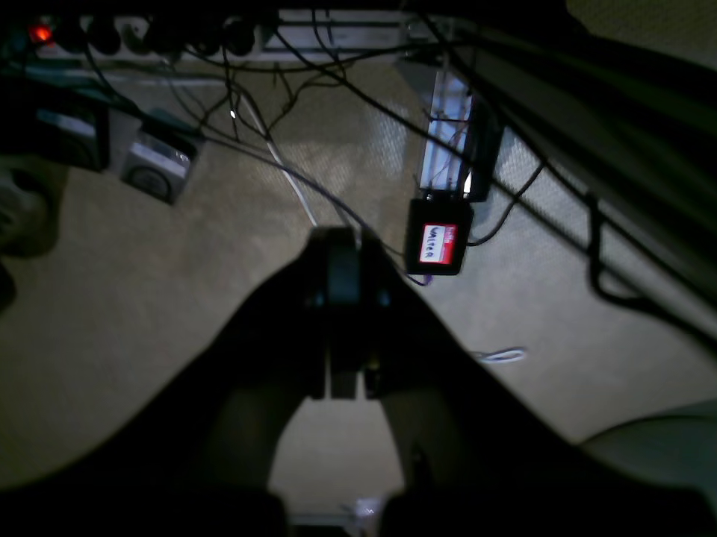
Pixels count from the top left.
<question>what is distance between the labelled black box at 439,242 and the spot at pixel 66,326
Answer in a sentence.</question>
<answer>The labelled black box at 439,242 and the spot at pixel 66,326 sit about 86.6 cm from each other.</answer>
<question>Need depth of the power strip at 132,34 from the camera. Answer in a sentence.</question>
<answer>The power strip at 132,34 has a depth from the camera of 45.5 cm.</answer>
<question>Can you tell me whether the spot at pixel 250,254 or the labelled black box at 439,242 is closer to the camera? Answer in a sentence.</question>
<answer>Between the spot at pixel 250,254 and the labelled black box at 439,242, the lens is nearest to the labelled black box at 439,242.</answer>
<question>Does the spot at pixel 364,131 appear deeper in the image than the spot at pixel 110,382?</question>
<answer>no</answer>
